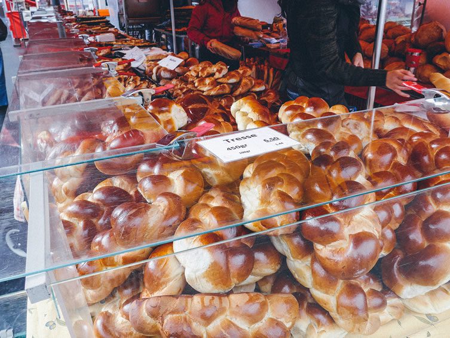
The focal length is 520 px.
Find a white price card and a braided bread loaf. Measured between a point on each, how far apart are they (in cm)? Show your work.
White price card: pixel (247, 143), depth ≈ 98.6 cm
Braided bread loaf: pixel (339, 293), depth ≈ 92.6 cm
Offset in the image plane ≈ 31.5 cm
Depth offset = 98.6 - 92.6 = 6.0 cm
Total distance = sqrt(offset in the image plane^2 + depth offset^2) = sqrt(31.5^2 + 6.0^2) = 32.1 cm
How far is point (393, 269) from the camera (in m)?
0.95
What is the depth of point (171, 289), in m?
0.91
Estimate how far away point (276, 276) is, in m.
0.94
